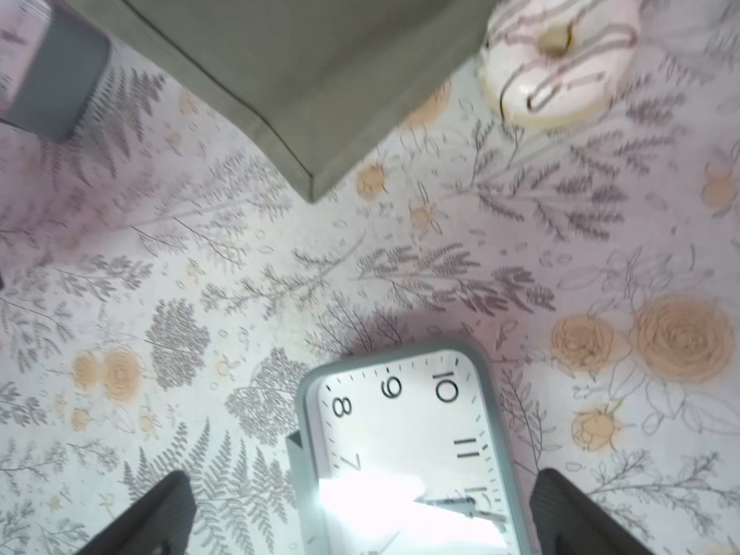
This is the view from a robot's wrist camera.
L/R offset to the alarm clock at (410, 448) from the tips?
22mm to the right
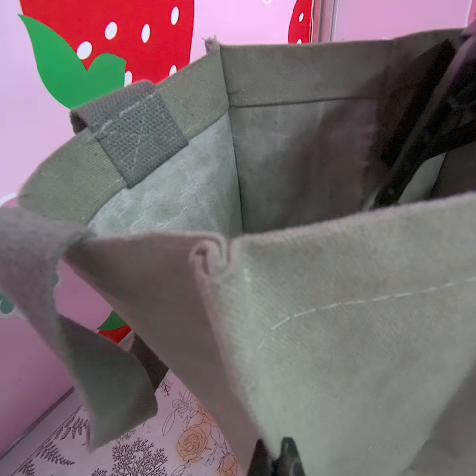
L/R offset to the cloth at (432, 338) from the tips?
48mm to the right
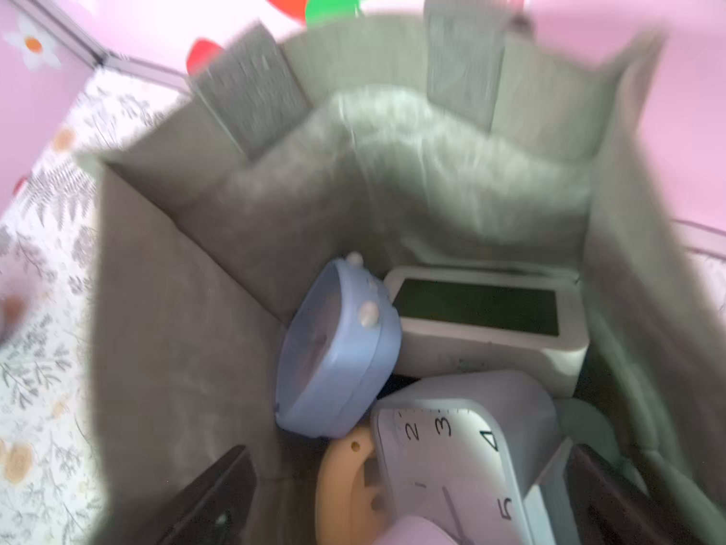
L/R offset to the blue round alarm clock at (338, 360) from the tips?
40mm to the left
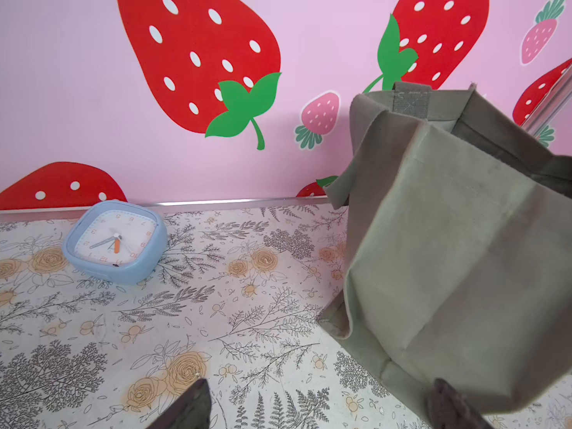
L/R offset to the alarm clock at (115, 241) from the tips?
255mm to the left
